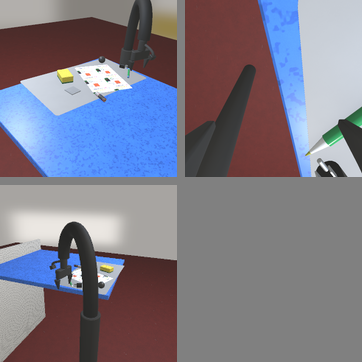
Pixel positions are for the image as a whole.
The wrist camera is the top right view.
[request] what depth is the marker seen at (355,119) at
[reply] 119 millimetres
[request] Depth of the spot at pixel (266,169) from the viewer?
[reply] 1542 millimetres
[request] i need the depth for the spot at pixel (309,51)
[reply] 105 millimetres
